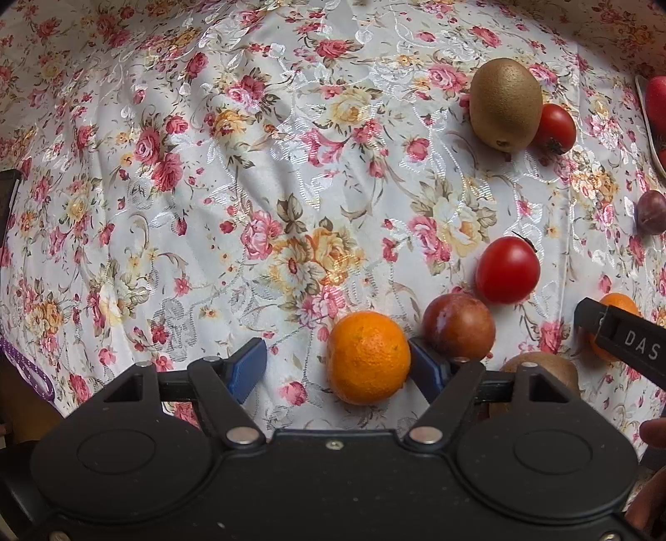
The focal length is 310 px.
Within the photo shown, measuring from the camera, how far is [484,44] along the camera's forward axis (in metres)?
0.175

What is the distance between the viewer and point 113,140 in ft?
0.555

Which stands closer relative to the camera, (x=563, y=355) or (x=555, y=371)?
(x=555, y=371)

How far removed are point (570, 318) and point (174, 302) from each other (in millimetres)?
238

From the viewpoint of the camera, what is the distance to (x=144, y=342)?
15.6 cm

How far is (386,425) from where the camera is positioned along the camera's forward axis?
0.493 feet

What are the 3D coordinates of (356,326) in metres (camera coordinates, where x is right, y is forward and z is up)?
(0.008, 0.127, -0.023)

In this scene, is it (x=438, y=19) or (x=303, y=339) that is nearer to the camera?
(x=303, y=339)

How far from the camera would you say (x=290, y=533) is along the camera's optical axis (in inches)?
1.39

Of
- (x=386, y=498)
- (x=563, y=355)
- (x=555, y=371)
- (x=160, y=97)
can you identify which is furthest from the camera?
(x=160, y=97)

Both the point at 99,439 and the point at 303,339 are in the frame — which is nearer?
the point at 99,439

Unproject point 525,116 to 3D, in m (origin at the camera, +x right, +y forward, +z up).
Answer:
(0.103, 0.130, 0.083)

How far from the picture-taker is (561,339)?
151 mm

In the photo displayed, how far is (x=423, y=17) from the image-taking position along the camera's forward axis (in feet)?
0.587

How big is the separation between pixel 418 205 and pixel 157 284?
0.155 m

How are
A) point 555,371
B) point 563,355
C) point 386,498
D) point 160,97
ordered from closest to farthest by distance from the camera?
point 386,498
point 555,371
point 563,355
point 160,97

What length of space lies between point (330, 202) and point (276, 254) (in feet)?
0.130

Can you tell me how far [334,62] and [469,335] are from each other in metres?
0.185

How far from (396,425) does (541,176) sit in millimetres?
176

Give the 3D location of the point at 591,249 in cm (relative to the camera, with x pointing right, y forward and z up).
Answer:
(17.1, 15.6, 1.5)

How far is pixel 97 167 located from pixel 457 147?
0.247 m

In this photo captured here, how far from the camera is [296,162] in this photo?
163 mm

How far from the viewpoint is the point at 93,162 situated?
169mm
